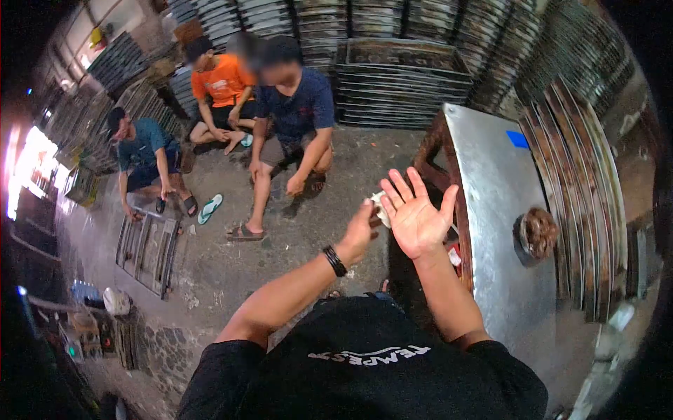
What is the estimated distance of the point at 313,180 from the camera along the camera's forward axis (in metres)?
1.398

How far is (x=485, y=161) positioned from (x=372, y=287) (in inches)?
39.11

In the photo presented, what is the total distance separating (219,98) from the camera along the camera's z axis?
4.041 ft

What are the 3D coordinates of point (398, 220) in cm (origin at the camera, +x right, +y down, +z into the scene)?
(10.1, 2.6, 36.3)

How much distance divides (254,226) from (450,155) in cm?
120.0

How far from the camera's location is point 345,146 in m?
1.574

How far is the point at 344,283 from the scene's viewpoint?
1227 mm

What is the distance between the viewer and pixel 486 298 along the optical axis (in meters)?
0.465

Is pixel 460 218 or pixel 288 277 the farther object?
pixel 460 218

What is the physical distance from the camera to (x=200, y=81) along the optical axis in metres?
1.063

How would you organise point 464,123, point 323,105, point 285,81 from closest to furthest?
point 464,123 → point 285,81 → point 323,105

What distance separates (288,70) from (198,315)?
62.00 inches

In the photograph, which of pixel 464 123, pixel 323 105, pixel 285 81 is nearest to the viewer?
pixel 464 123

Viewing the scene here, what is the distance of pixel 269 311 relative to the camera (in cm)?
29.4

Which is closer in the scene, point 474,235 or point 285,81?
point 474,235

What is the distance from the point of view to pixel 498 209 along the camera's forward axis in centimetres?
56.0

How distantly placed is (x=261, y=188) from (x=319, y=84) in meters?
0.706

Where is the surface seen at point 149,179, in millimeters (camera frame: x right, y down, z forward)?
(-1436, -200, 1131)

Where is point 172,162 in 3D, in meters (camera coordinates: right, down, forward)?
(-1.222, -0.316, 1.194)

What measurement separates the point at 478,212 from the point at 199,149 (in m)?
1.921

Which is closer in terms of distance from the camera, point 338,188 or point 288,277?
point 288,277

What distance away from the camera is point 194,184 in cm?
138.6

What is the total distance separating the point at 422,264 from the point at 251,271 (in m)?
1.216
